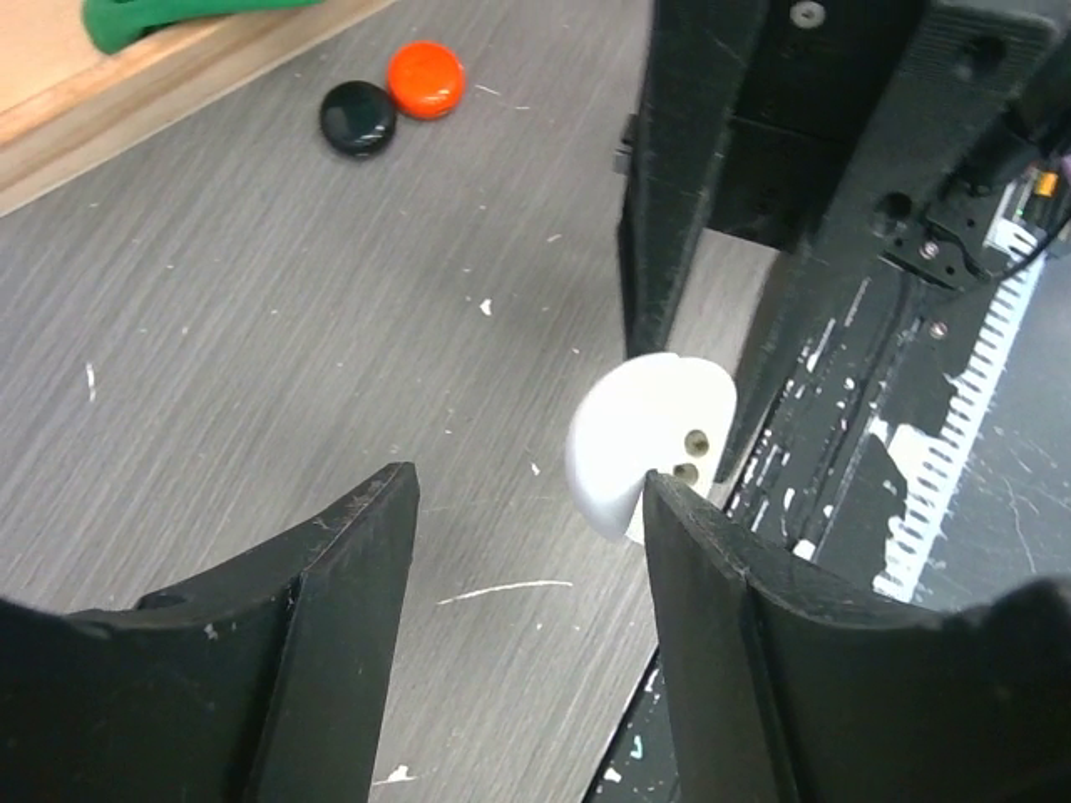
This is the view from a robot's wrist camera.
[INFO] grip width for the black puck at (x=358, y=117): 49 millimeters
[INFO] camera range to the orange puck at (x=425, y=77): 417 millimeters
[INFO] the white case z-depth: 153 millimeters
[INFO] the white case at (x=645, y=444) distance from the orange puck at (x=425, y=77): 356 millimeters
